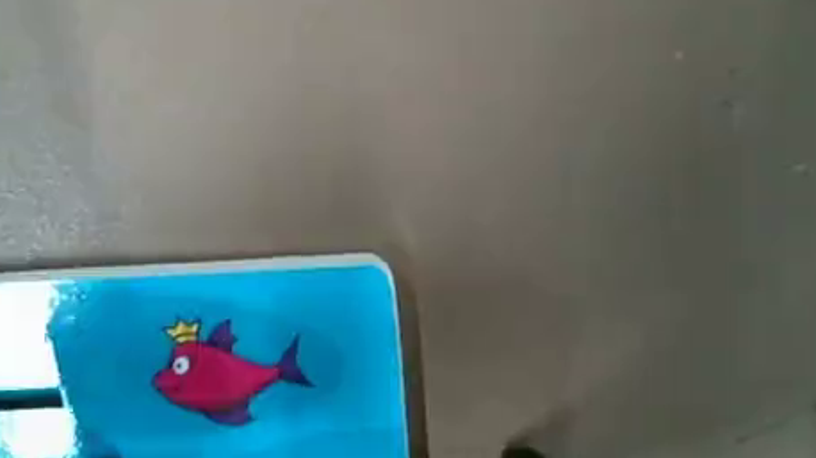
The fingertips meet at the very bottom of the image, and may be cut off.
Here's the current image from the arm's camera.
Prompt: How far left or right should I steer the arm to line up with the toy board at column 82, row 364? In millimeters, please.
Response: left: 47

